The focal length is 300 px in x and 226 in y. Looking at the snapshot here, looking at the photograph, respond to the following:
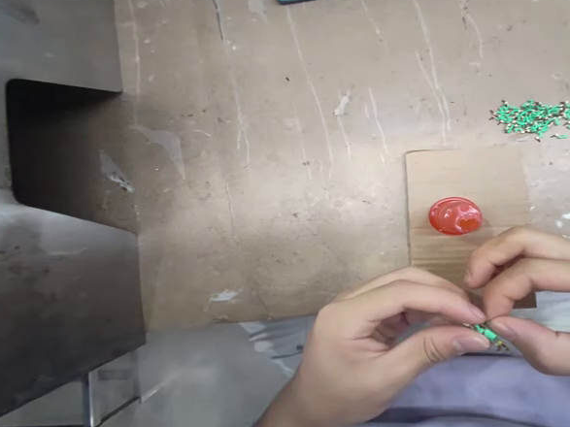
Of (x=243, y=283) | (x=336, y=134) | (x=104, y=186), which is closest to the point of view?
(x=336, y=134)

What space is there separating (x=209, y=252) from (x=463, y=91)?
268mm

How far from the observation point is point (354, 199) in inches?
9.34

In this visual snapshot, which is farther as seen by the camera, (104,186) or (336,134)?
(104,186)

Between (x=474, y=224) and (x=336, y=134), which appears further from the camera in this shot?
(x=336, y=134)

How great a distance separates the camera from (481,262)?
142mm

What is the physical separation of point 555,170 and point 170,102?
0.321m

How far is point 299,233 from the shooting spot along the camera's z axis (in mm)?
254

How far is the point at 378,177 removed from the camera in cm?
22.9

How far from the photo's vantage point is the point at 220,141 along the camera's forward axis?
27.7 cm

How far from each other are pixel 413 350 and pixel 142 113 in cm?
31.7

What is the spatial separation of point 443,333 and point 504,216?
12.4 cm

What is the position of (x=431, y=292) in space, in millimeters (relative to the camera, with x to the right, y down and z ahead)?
(69, 51, 135)

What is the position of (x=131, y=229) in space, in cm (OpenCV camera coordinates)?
(-12.4, 1.7, 31.3)

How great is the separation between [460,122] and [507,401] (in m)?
0.320

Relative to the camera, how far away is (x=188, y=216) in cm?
29.0

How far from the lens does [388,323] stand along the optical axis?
0.179m

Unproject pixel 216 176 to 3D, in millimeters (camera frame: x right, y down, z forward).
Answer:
(-53, -42, 279)

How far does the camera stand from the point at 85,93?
1.066 ft

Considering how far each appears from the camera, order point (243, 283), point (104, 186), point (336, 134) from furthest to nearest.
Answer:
1. point (104, 186)
2. point (243, 283)
3. point (336, 134)

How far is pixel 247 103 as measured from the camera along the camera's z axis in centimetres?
26.7

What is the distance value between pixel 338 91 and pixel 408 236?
0.164m
